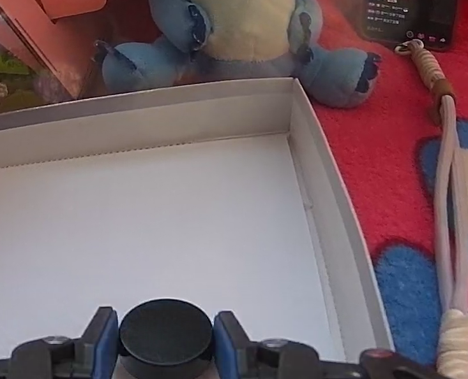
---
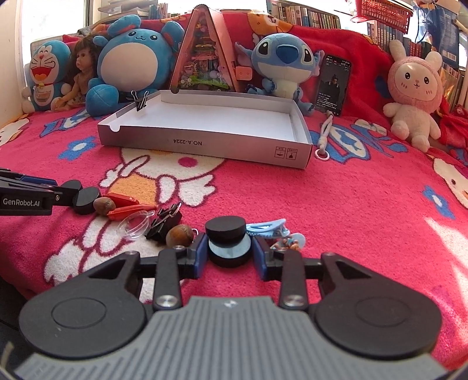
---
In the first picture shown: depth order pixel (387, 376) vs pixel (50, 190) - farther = pixel (50, 190)
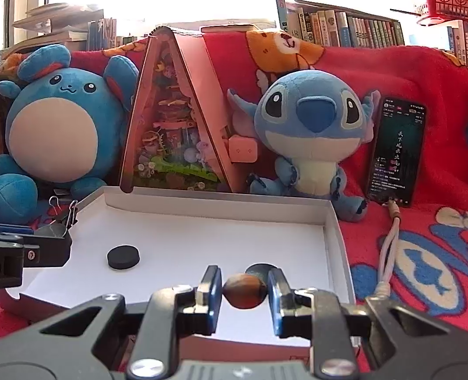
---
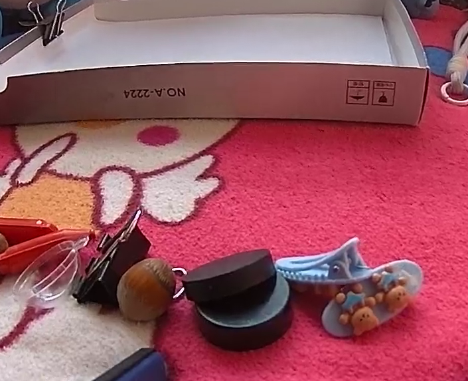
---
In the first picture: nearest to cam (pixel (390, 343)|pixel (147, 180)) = pixel (390, 343)
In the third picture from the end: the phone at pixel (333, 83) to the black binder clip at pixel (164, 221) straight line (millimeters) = 545
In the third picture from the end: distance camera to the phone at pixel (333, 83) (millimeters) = 486
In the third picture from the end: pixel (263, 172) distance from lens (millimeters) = 259
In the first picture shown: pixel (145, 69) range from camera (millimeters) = 242
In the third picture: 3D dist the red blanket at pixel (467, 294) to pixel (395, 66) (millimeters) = 369
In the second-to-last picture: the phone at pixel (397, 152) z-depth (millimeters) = 459
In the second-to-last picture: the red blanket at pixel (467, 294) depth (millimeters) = 252
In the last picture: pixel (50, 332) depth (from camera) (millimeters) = 170
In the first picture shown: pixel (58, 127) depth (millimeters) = 236
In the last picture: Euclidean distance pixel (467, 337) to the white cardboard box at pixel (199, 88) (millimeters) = 195
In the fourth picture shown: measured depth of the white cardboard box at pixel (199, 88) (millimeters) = 278
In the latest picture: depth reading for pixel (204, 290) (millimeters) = 162
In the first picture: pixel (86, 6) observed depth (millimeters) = 258
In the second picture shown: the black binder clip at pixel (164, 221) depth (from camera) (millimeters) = 167
